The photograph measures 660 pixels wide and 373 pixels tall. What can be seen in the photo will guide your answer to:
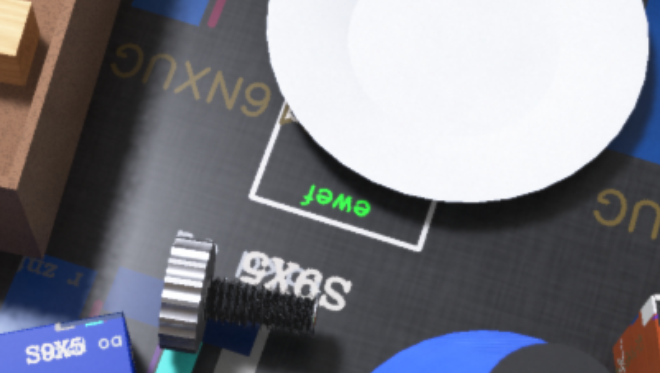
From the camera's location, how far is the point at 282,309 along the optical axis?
0.595 meters

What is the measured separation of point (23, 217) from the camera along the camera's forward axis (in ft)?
1.928

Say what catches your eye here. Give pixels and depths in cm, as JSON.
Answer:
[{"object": "bolt", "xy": [221, 301], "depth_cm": 59.2}]

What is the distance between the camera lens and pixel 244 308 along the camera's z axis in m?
0.593

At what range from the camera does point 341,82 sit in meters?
0.663
